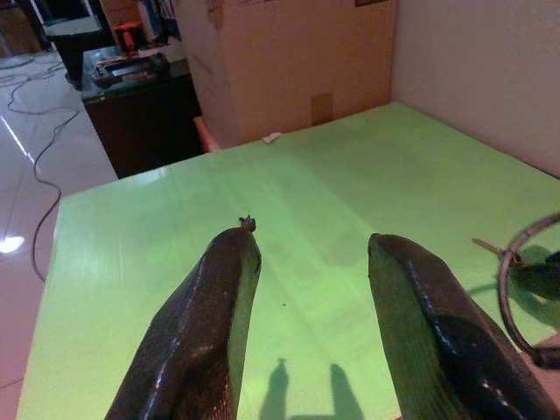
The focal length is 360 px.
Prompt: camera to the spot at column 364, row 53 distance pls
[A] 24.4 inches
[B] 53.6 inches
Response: A

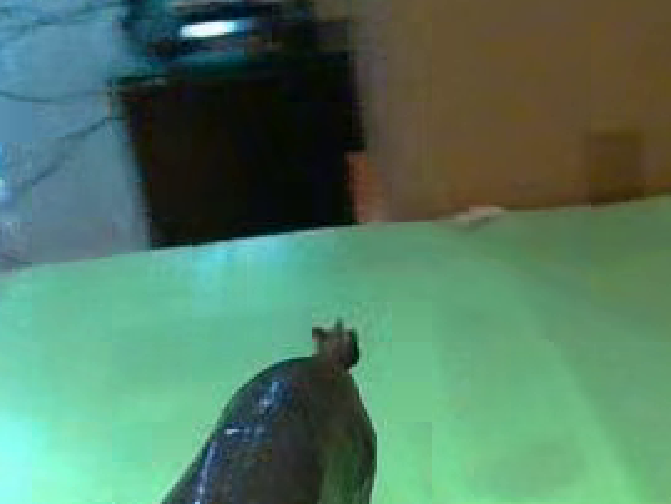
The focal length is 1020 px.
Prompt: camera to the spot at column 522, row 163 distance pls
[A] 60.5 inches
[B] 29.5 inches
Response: B

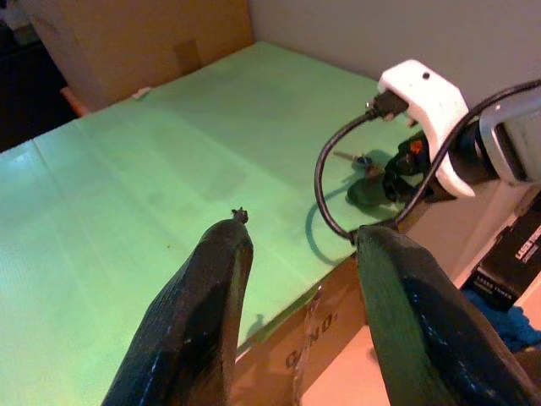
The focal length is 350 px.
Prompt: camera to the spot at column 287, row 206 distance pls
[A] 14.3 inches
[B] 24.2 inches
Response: A

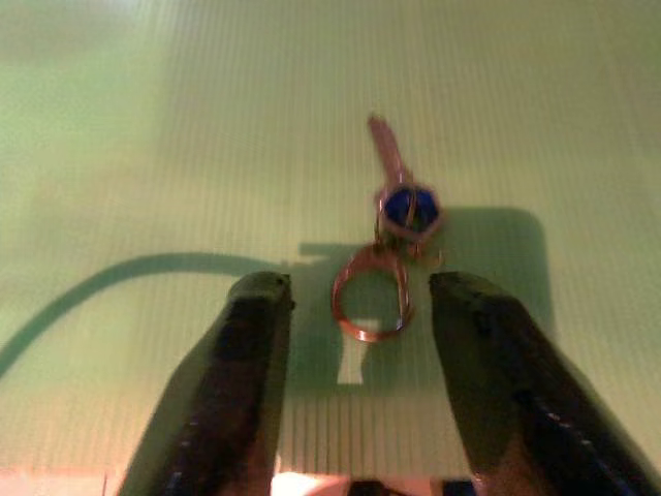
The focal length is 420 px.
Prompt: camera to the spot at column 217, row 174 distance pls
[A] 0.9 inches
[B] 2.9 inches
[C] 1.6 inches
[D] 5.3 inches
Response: D

